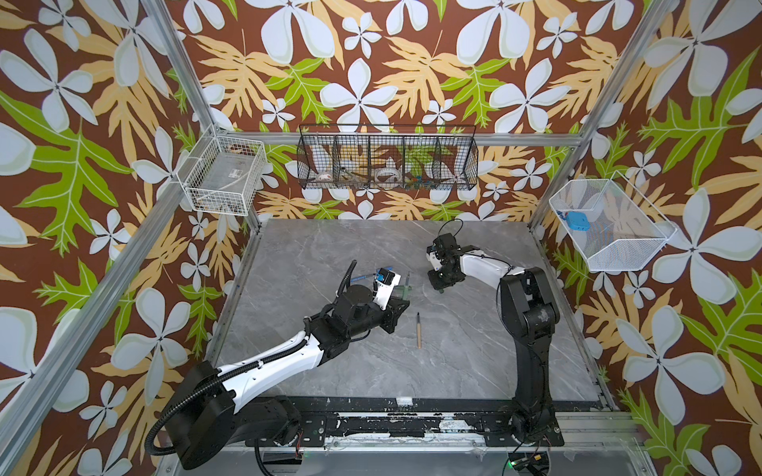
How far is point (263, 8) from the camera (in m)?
0.702
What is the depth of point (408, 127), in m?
0.935
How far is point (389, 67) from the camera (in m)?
0.798
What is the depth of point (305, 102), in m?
0.874
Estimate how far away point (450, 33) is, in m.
0.741
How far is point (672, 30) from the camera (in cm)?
68.1
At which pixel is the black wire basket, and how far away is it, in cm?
(337, 156), 98.6 cm
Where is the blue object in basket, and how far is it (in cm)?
(578, 221), 87.2 cm
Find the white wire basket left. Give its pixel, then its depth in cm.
(223, 175), 87.4 cm
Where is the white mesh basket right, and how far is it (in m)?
(615, 227), 0.824 m
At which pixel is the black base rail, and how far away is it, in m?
(329, 422), 0.772 m
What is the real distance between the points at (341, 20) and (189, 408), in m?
0.883
